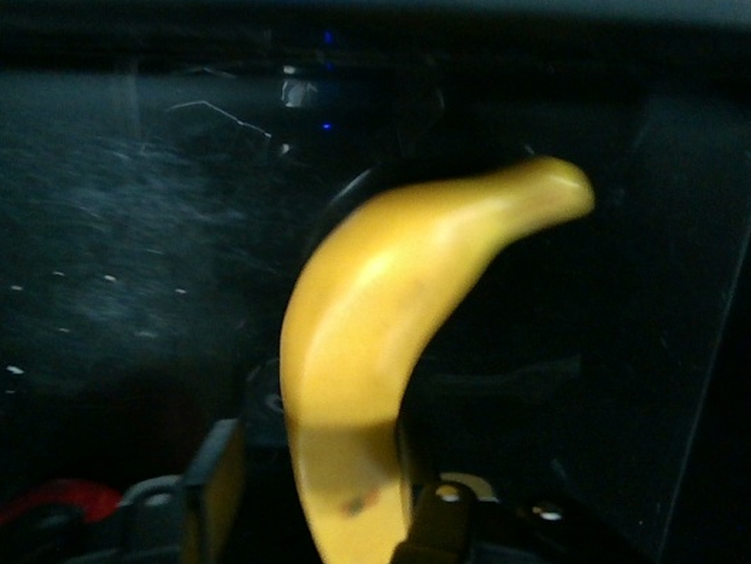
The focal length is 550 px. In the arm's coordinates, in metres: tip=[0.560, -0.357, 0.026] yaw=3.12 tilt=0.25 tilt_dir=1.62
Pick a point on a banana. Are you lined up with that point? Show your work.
Banana: pixel (386, 277)
Going straight down, the gripper lands at: (320, 448)
Gap right in the image ≈ 0.020 m
Gap up in the image ≈ 0.055 m
Image right, in the arm's axes = (cos(yaw), sin(yaw)) = (cos(3.12), sin(3.12)) = (-1.000, 0.022)
Image up, in the arm's axes = (-sin(yaw), cos(yaw)) = (-0.022, -1.000)
Move = gap right × image right + gap up × image up = 0.020 × (-1.000, 0.022) + 0.055 × (-0.022, -1.000) = (-0.021, -0.055) m
New position = tip + move = (0.560, -0.357) + (-0.021, -0.055) = (0.539, -0.412) m
Distance to move = √((-0.021)² + (-0.055)²) = 0.059 m
Lined up (within 0.02 m)? 0.059 ≥ 0.02, so no
